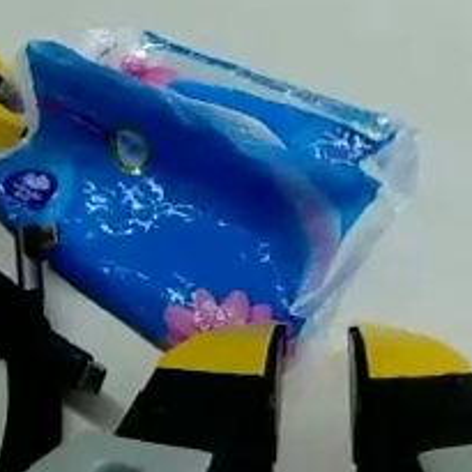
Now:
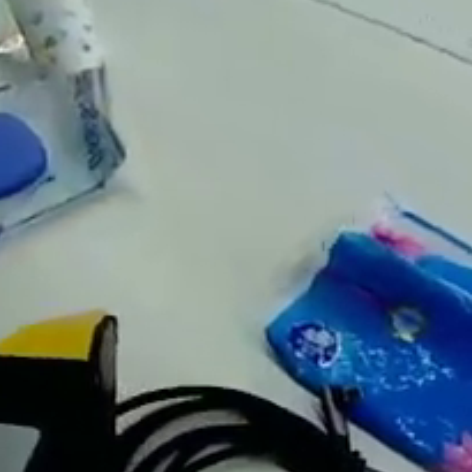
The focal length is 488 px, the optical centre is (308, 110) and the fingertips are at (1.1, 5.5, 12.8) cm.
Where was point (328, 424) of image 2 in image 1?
[19, 277]
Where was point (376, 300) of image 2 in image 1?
[99, 131]
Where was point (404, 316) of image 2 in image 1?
[127, 143]
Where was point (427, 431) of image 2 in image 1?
[148, 287]
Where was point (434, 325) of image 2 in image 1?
[160, 149]
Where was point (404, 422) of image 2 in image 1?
[118, 275]
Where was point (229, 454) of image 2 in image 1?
out of view
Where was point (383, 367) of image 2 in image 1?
[106, 209]
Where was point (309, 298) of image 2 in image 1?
[35, 141]
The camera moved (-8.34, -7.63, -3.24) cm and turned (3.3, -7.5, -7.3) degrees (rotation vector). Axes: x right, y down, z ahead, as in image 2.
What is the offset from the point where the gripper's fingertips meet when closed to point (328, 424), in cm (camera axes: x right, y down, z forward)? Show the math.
Same point in image 1: (19, 277)
Lens distortion: too large to triangulate
Depth: about 16.2 cm
Right of the camera: about 0.8 cm
Down from the camera: about 12.3 cm
Offset = (right, down, depth) - fingertips = (0.8, 12.3, 16.2) - (1.1, 5.5, 12.8) = (-0.3, 6.8, 3.4) cm
Between the fingers? no
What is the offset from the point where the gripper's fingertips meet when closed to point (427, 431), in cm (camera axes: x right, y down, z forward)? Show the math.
Same point in image 1: (148, 287)
Lens distortion: too large to triangulate
Depth: about 16.1 cm
Right of the camera: about 4.8 cm
Down from the camera: about 12.9 cm
Offset = (right, down, depth) - fingertips = (4.8, 12.9, 16.1) - (1.1, 5.5, 12.8) = (3.7, 7.4, 3.3) cm
Between the fingers? no
